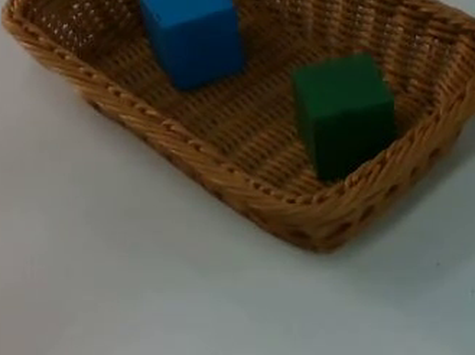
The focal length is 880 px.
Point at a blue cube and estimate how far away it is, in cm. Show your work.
Position in the image: (189, 13)
Edge pixels: (150, 43), (237, 16)
Apparent span = sqrt((237 - 150)^2 + (43 - 16)^2) = 91 px
Actual span: about 6.2 cm
Depth = focal length * actual span / apparent span = 880 * 6.2 / 91 = 60.0 cm
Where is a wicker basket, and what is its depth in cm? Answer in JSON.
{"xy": [311, 6], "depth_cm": 61.4}
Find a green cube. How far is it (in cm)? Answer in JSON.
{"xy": [347, 121], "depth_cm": 49.6}
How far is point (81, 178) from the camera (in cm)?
55.0
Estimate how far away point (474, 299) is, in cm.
48.4
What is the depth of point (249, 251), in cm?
51.0
